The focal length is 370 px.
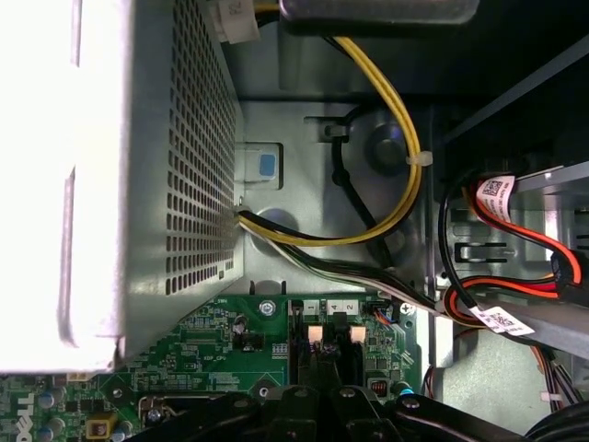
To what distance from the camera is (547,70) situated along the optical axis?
12.2cm

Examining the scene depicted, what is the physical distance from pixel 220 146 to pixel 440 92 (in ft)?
0.417

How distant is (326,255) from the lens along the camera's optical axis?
20.1cm

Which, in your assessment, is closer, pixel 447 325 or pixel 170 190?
pixel 170 190

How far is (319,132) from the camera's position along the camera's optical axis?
0.208 metres

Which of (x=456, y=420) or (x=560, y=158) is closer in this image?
(x=456, y=420)

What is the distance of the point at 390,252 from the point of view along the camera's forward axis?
8.03 inches

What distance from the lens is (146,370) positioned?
18.7 cm

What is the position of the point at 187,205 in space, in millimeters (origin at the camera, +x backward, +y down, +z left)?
(-84, -5, 25)

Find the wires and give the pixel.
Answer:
[407, 130]

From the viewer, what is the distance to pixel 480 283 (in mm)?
156

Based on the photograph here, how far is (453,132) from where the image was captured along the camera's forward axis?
0.191m

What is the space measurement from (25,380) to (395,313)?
193 millimetres

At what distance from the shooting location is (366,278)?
188mm

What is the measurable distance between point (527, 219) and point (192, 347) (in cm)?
19.6

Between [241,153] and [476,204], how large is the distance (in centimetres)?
11.2

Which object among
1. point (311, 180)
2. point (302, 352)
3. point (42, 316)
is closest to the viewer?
point (42, 316)

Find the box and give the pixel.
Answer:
(139, 184)

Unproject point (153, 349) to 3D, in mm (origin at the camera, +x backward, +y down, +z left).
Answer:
(-188, 64, 72)
